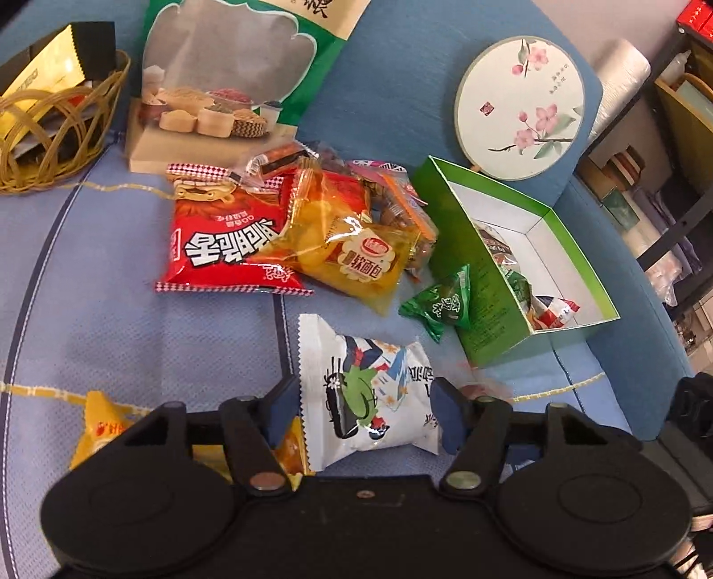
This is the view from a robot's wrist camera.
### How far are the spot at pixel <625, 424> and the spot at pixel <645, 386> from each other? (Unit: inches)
2.4 in

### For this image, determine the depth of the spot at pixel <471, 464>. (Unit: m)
0.063 m

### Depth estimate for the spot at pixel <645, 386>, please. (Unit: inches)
13.3 in

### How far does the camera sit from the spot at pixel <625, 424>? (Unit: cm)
34.7 cm

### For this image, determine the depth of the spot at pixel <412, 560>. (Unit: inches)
1.6 in

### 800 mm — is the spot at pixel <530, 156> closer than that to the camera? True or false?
True

